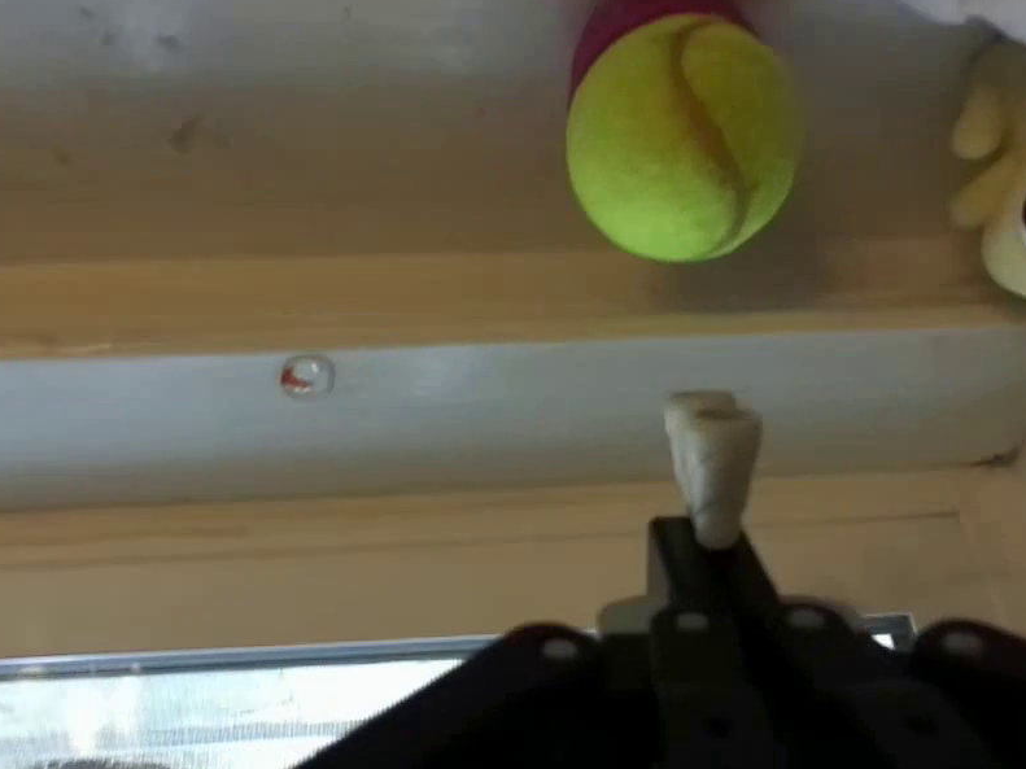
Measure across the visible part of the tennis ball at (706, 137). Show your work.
Physical size ≈ 6.0 cm
Edge pixels: (567, 137), (797, 137)
Size in pixels = 797 - 567 = 230 px
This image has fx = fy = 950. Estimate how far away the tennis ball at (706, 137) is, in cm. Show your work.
Distance from the camera = focal length × physical size / size in pixels = 950 × 6.0 / 230 = 24.8 cm
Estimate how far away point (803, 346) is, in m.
0.309
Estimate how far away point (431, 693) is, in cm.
11.2
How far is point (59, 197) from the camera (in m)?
0.332
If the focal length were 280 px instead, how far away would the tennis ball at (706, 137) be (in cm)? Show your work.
Distance from the camera = focal length × physical size / size in pixels = 280 × 6.0 / 230 = 7.3 cm
